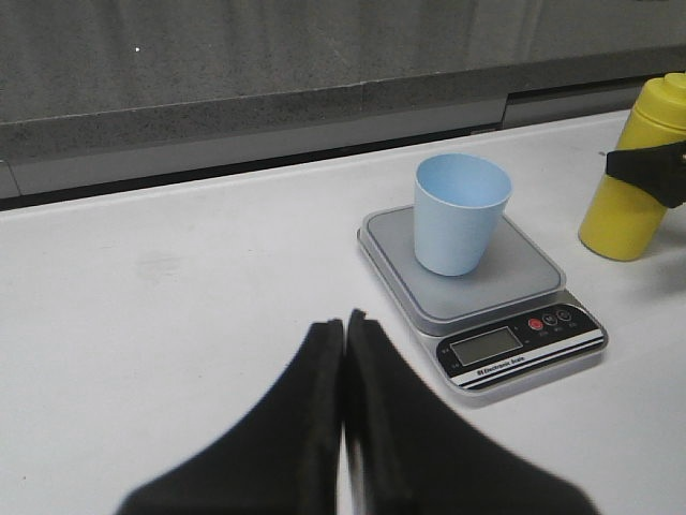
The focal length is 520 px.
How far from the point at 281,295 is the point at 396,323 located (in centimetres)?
10.5

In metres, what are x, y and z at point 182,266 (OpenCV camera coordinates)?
(-0.151, 0.031, 0.494)

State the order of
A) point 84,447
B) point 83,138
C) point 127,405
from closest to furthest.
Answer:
1. point 84,447
2. point 127,405
3. point 83,138

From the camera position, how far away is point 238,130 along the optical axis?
1.895 feet

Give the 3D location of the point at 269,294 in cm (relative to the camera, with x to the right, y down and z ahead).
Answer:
(-6.7, 5.4, 47.1)

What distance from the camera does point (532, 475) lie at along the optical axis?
61 millimetres

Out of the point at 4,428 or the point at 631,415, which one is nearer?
the point at 4,428

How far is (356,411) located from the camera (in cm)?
9.7

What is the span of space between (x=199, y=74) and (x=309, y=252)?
0.248 meters

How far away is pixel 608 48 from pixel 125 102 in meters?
0.612

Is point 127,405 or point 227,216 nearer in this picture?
point 127,405

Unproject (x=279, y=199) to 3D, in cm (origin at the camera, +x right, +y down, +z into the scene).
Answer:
(-7.1, -3.8, 58.0)

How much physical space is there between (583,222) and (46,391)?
0.506 metres

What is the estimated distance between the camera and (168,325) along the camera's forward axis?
439mm

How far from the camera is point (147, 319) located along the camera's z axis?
44.4 cm

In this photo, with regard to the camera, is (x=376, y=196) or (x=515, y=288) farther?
(x=376, y=196)

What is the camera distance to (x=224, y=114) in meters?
0.559

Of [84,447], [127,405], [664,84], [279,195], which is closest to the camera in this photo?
[84,447]

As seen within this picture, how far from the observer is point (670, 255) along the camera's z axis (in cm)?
53.1

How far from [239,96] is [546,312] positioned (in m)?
0.368

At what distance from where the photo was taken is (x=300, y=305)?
46.3 cm

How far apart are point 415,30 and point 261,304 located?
18.56 inches

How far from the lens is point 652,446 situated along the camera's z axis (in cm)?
37.3
